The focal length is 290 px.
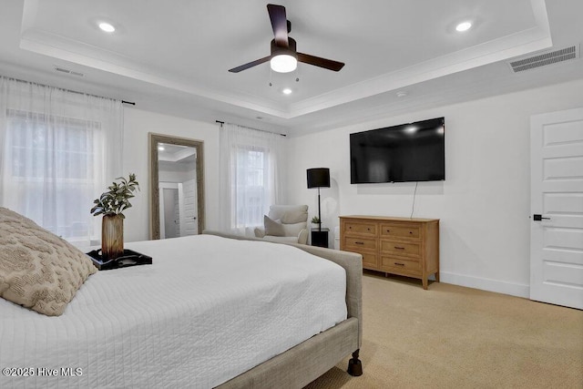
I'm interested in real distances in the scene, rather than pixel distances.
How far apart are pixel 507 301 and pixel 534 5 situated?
2.81 meters

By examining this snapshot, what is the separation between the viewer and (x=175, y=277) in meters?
1.45

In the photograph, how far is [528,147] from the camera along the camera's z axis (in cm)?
323

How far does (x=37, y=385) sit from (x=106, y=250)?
1.10 meters

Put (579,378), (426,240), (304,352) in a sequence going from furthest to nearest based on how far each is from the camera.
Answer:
(426,240)
(579,378)
(304,352)

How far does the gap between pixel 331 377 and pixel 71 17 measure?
3.46 meters

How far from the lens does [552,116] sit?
3.02m

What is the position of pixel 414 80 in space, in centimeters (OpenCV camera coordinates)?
(148, -137, 349)

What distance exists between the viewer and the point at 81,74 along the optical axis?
3160mm

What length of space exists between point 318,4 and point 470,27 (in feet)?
4.76

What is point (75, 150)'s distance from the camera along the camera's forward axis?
3326mm

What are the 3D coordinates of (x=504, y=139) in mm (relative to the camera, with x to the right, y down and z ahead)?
(2488, -639, 3398)

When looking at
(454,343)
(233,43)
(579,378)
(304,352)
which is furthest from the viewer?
(233,43)

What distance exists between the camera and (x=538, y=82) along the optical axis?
3184mm

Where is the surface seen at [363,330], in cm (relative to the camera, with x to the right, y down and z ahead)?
(62, 116, 248)

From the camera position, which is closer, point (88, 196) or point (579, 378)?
point (579, 378)

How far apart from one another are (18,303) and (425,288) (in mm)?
3666

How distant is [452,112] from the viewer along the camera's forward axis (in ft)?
12.5

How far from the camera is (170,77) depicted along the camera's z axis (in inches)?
143

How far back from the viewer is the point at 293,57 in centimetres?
250

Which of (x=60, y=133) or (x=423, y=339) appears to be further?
(x=60, y=133)

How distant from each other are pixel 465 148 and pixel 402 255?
1581 millimetres

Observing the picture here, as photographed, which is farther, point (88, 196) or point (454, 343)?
point (88, 196)
